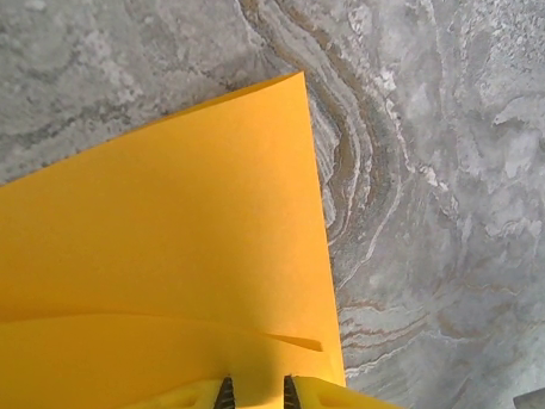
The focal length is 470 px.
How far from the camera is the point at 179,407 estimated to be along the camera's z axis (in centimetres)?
7.4

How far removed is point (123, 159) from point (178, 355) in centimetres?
3.8

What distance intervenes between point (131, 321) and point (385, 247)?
0.068m

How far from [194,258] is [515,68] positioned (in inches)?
4.64

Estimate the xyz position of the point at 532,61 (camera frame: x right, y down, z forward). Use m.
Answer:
(0.081, -0.044, 0.151)

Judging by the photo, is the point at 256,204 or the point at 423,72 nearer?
the point at 256,204

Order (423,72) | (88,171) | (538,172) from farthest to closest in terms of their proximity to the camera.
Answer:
(538,172), (423,72), (88,171)

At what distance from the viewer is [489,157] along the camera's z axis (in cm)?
14.6

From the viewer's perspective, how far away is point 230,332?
9.0 cm

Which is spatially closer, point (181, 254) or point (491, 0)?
point (181, 254)

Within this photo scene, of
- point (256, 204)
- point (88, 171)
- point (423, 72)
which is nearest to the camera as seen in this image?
point (88, 171)

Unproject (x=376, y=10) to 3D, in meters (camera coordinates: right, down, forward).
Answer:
(0.021, -0.039, 0.097)

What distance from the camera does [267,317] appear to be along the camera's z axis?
0.096 m

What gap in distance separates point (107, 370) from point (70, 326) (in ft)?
0.036

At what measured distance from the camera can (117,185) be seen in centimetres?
6.9

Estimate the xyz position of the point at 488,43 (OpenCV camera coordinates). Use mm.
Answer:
(58, -43, 130)

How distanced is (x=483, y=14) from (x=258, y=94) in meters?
0.078

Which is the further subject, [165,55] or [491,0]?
[491,0]

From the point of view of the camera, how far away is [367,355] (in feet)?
0.412

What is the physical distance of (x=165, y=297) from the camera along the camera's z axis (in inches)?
3.11

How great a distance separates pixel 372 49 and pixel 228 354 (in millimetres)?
69

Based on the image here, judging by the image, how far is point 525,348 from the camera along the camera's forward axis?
0.218 meters

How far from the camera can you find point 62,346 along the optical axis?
0.227ft
